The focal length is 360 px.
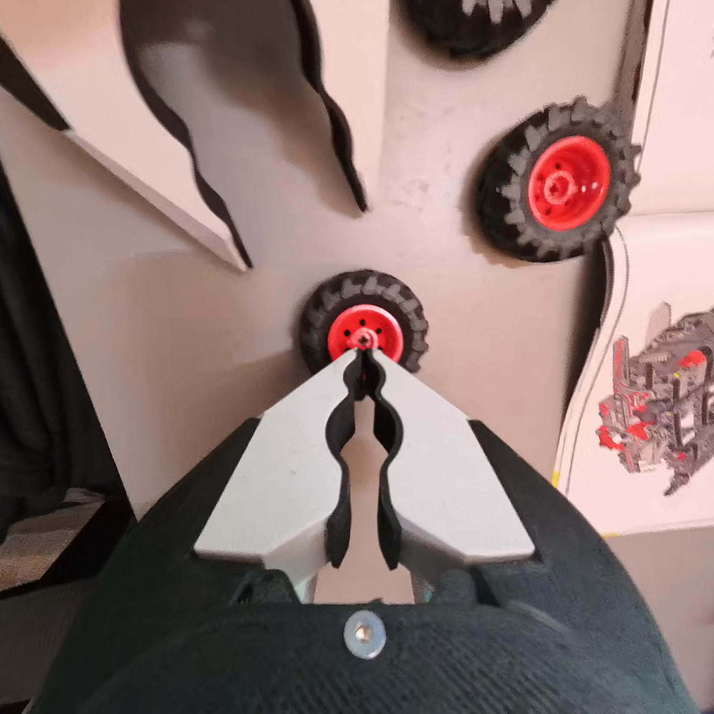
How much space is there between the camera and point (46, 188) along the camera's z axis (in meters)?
0.152

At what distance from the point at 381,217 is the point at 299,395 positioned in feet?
0.314

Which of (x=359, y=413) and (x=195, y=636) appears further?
(x=359, y=413)

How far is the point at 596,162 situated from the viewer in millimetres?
138

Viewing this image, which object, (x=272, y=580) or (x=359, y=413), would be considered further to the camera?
(x=359, y=413)

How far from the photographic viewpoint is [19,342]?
0.200 metres

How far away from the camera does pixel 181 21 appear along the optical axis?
13.9 cm

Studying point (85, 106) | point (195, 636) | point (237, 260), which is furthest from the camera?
point (237, 260)

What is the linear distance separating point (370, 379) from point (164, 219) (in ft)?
0.367

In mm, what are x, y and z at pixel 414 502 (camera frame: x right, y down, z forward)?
(12, 30, 70)

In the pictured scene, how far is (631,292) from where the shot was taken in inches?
6.19

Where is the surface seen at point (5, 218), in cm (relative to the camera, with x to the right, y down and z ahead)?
(-17.0, -6.6, 18.4)

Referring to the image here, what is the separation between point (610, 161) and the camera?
0.137 metres

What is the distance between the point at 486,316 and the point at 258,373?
4.55 inches

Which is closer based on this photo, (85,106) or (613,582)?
(613,582)

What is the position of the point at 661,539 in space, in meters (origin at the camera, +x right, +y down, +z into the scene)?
(0.204, 0.123, 0.225)

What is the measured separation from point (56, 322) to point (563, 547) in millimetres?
258

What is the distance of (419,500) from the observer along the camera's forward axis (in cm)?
7.1

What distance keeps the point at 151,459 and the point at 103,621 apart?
0.155 meters

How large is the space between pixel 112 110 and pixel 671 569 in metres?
0.376

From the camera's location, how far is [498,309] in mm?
175

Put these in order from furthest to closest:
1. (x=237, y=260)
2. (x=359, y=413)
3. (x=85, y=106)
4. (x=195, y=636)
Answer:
1. (x=359, y=413)
2. (x=237, y=260)
3. (x=85, y=106)
4. (x=195, y=636)

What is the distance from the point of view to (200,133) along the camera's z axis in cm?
14.9
